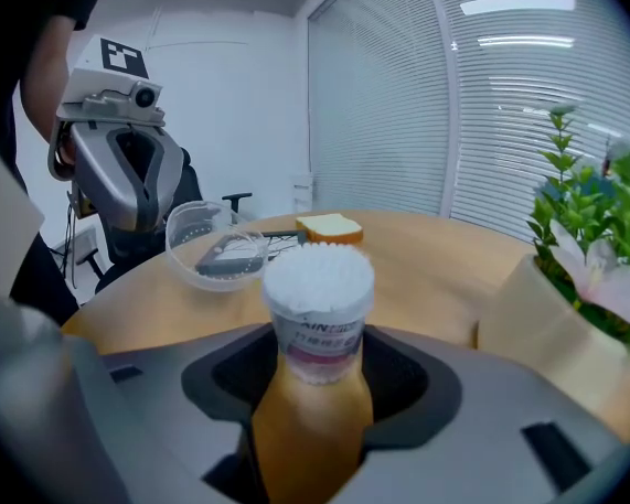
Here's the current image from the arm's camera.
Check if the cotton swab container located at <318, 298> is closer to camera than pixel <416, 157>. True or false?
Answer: True
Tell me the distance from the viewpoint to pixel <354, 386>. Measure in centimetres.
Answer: 8.8 cm
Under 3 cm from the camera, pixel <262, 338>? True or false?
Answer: False
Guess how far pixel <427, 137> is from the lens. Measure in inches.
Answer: 20.7 in
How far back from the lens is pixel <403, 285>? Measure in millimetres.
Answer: 178 mm
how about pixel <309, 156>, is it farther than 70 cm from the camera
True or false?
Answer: True
